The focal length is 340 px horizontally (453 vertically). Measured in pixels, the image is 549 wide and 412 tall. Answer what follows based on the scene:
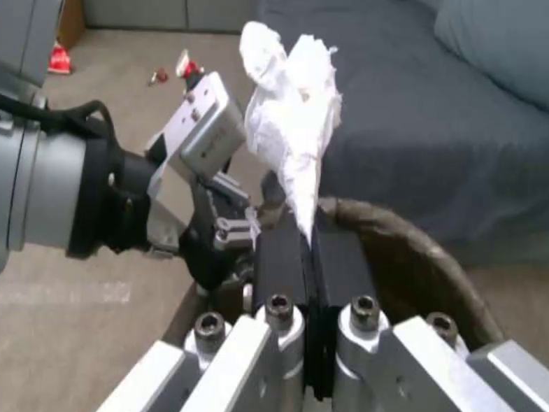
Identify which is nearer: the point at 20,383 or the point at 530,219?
the point at 20,383

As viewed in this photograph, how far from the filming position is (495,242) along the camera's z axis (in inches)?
31.02

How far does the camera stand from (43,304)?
70.0 centimetres

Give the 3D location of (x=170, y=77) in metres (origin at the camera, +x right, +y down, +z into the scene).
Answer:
(-0.481, -0.441, 1.600)

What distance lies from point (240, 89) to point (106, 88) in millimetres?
579

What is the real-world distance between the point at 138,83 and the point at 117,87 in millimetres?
86

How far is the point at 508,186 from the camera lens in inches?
28.57

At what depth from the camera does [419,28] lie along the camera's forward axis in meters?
1.142

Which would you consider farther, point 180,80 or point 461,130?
point 180,80

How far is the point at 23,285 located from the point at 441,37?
1.218m

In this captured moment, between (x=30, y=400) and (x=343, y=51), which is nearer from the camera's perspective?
(x=30, y=400)

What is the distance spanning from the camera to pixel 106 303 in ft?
2.353

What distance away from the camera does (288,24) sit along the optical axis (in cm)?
109.6

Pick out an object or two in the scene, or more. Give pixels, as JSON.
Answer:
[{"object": "scrap", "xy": [292, 118]}]

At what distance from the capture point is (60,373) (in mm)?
610

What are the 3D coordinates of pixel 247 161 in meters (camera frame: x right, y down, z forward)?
(-0.089, -0.108, 1.132)

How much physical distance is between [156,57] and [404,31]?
120.4cm

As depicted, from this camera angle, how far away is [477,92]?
0.829 meters
